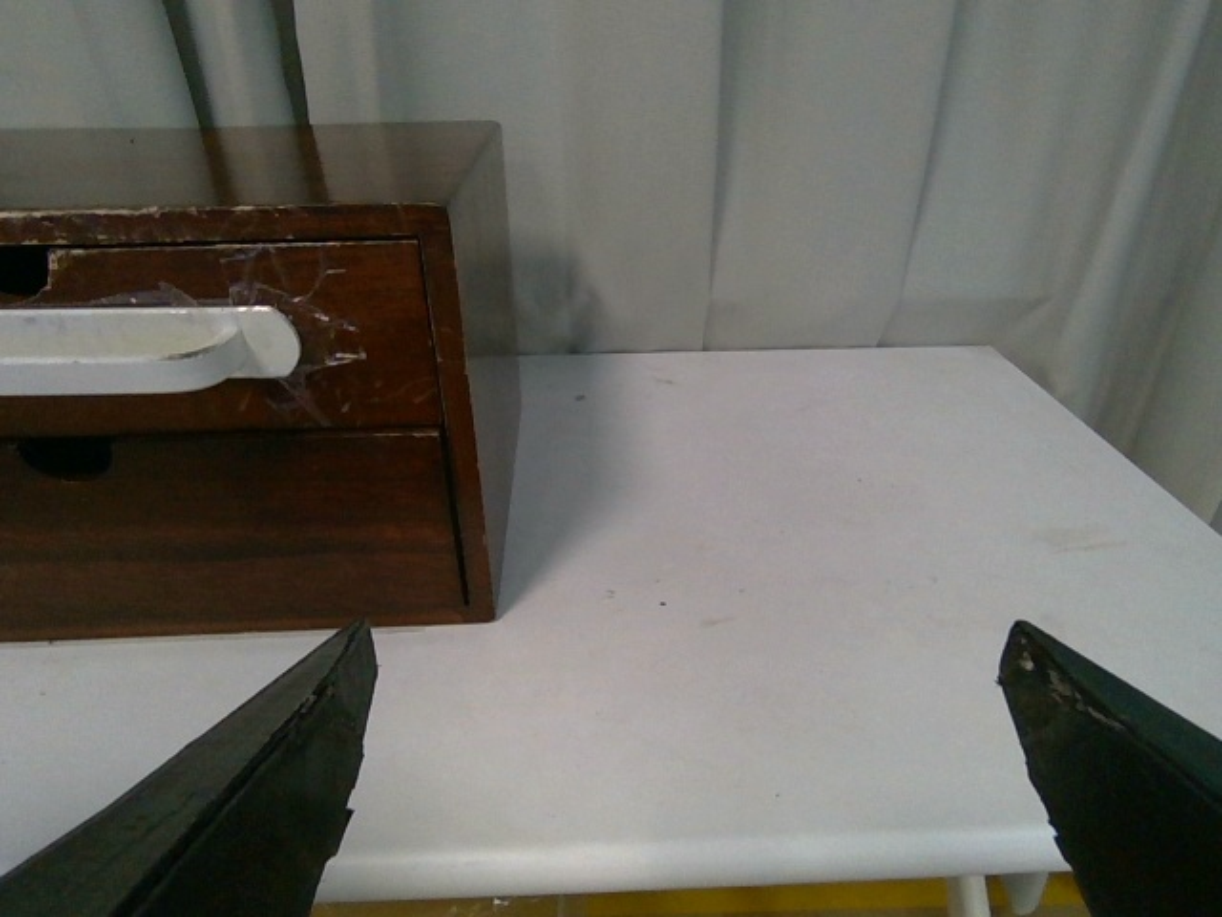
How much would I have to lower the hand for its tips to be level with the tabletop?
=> approximately 207 mm
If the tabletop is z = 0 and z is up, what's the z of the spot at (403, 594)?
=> approximately 26 mm
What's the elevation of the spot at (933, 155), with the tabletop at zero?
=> approximately 177 mm
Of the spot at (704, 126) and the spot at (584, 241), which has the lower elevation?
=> the spot at (584, 241)
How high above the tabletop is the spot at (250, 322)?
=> approximately 171 mm
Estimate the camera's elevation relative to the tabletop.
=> approximately 279 mm
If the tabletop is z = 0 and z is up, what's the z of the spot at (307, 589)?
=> approximately 32 mm
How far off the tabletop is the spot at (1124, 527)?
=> approximately 0 mm
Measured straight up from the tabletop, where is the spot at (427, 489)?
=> approximately 90 mm
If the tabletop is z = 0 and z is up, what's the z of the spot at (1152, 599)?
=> approximately 0 mm
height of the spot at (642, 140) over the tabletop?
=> approximately 188 mm
